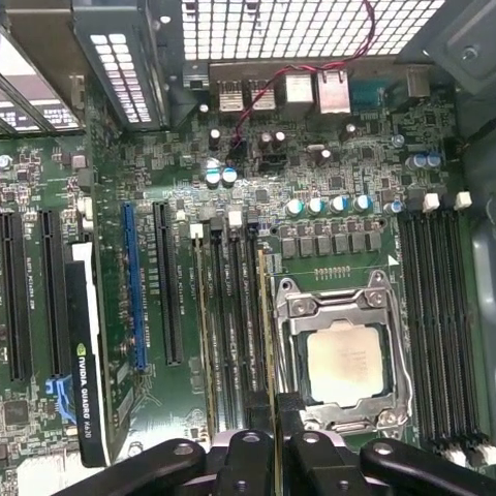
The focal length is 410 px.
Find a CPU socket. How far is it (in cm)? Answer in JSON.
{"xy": [342, 353], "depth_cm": 23.3}
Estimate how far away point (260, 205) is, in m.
0.240
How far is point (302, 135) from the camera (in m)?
0.245
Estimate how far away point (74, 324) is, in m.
0.159
